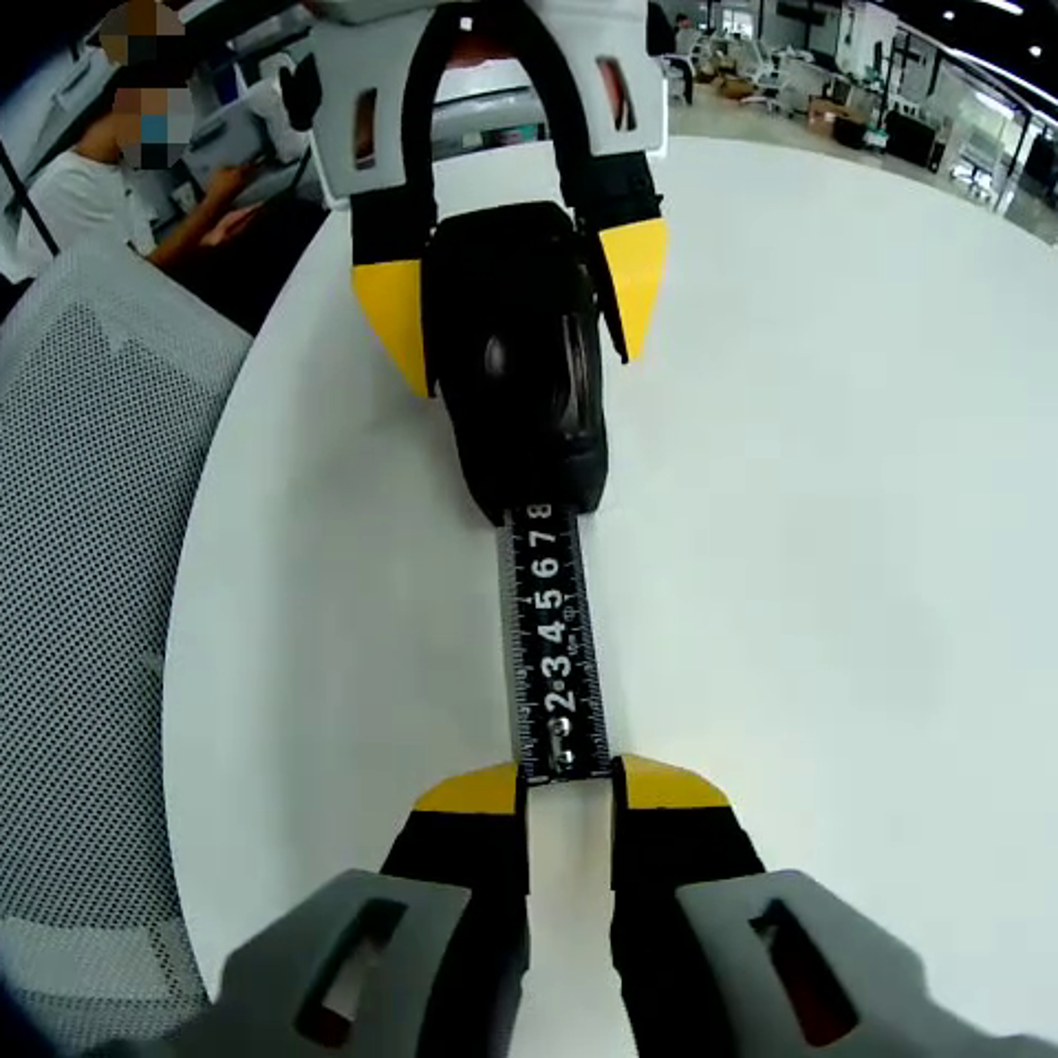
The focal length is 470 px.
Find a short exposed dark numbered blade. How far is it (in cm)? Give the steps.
Pixel: (556, 695)
Edges: (508, 648), (591, 638)
Size in the image = √((591 − 508)² + (648 − 638)²) = 84 px
True size ≈ 2.3 cm
Depth = focal length × true size ÷ size in the image = 470 × 2.3 ÷ 84 = 12.9 cm
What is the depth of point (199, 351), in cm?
20.3
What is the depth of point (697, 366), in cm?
18.7
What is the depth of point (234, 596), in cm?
15.4
